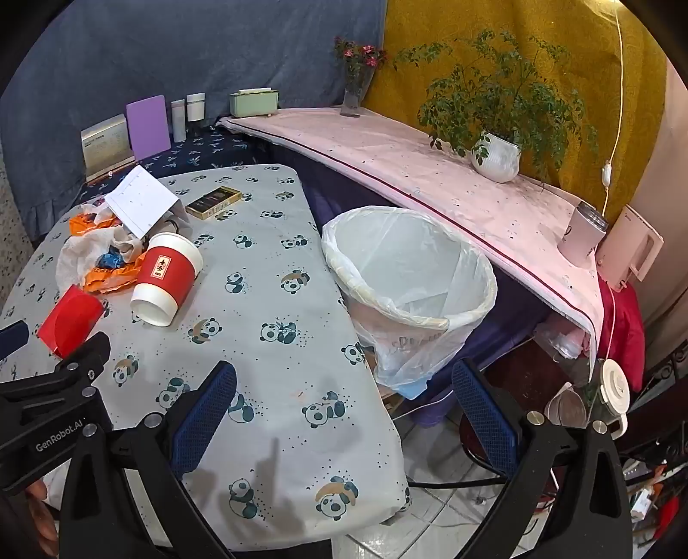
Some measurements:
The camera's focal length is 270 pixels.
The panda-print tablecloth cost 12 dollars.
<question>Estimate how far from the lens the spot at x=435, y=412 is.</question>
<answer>About 78.1 cm.</answer>
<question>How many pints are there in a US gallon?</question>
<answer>Eight pints</answer>
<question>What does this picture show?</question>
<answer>It shows a gripper's view of a panda-patterned table with a paper cup and wrappers on it, next to a lined bin and a pink-covered surface with plants.</answer>
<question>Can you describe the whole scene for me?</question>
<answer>A table with a panda-print cloth holds a red and white paper cup, some crumpled wrappers and a few small items, with a lined bin standing beside it. Behind the bin is a long surface covered in pink cloth with a leafy plant in a white pot, against blue and mustard-yellow fabric. Dark gripper parts show along the bottom of the picture.</answer>
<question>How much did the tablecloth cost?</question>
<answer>The tablecloth cost 12 dollars.</answer>
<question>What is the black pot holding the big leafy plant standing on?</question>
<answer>The pot is white, not black, and it stands on the pink cloth.</answer>
